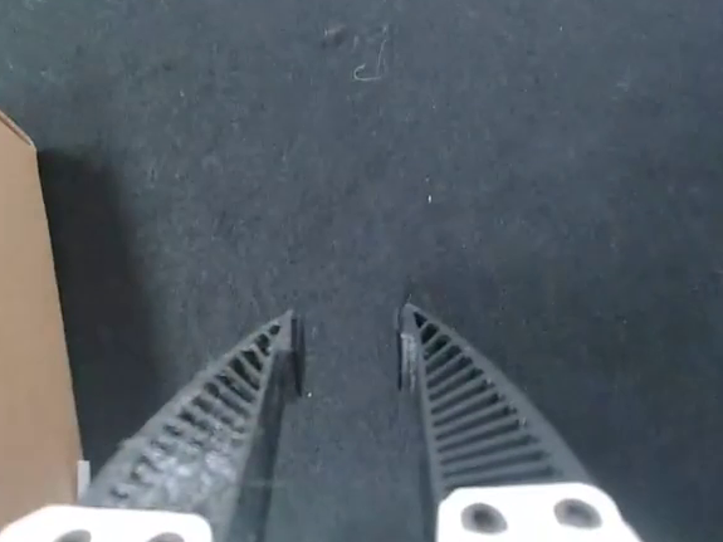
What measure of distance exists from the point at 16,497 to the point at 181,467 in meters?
0.084

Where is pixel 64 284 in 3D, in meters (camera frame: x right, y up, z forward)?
(-0.104, -0.005, 0.200)

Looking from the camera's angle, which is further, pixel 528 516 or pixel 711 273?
pixel 711 273

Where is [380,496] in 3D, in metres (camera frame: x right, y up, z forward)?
(0.006, -0.066, 0.169)

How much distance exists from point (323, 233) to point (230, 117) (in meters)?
0.061

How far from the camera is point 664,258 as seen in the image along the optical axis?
0.182 metres

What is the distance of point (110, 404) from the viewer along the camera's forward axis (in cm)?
18.5

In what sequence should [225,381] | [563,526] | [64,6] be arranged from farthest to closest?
[64,6] → [225,381] → [563,526]

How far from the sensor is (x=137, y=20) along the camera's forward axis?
23.6 centimetres

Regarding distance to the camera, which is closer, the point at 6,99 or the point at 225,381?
the point at 225,381

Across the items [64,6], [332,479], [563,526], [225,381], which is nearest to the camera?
[563,526]

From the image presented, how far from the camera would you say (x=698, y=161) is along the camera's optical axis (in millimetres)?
191

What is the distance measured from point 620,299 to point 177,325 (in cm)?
14.3

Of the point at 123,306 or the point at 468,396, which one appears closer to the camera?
the point at 468,396

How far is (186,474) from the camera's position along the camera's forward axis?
0.088 m

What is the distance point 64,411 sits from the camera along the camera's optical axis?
17.9 cm

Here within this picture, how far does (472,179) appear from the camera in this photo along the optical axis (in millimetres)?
197

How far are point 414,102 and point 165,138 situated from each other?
9.5 cm

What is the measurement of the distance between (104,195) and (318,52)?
0.320 ft

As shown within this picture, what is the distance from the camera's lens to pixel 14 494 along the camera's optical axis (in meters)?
0.143

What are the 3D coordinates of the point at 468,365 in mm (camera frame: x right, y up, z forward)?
(21, -19, 113)

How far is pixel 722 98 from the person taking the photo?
197 millimetres

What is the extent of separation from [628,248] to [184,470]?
0.153m
